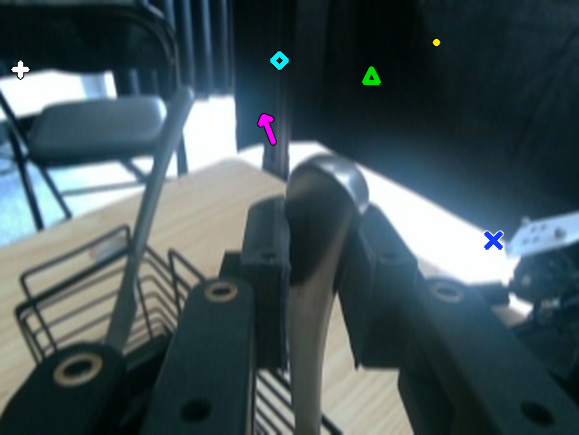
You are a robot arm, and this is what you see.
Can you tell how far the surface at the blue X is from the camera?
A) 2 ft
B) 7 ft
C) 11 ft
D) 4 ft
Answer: D)
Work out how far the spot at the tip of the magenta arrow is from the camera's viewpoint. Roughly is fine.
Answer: 5 ft.
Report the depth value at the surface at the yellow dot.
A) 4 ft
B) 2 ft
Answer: A)
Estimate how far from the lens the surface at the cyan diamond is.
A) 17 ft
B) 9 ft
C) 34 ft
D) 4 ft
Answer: D)
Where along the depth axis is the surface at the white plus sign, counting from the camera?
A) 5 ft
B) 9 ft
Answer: A)
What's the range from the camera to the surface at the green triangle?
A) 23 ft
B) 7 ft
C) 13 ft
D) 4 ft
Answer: D)
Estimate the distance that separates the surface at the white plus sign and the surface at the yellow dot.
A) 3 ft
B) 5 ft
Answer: B)
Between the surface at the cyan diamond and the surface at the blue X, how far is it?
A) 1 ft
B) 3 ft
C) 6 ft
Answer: B)
